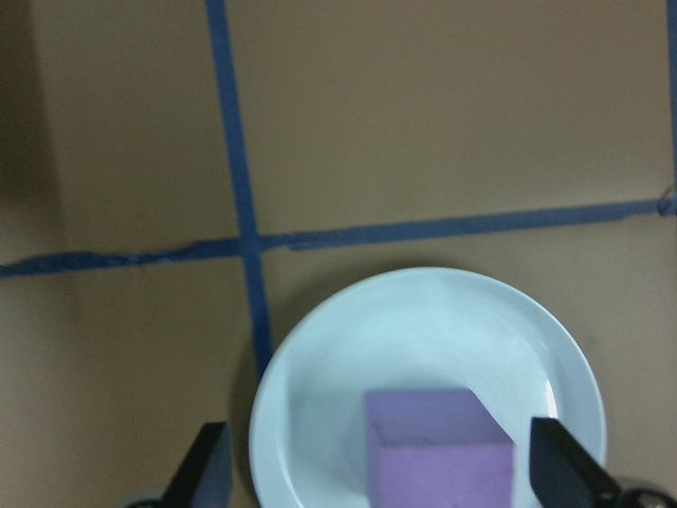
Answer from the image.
Question: is the purple block @ (440, 456) behind the spot at pixel (548, 37) depth-wise
[A] Yes
[B] No
Answer: [B]

Question: Depth of the pale blue plate @ (423, 339) from the viewer?
[A] 59 mm
[B] 272 mm
[C] 127 mm
[D] 582 mm
Answer: [B]

Question: What's the camera's distance to the spot at pixel (162, 466)?
[A] 280 mm
[B] 129 mm
Answer: [A]

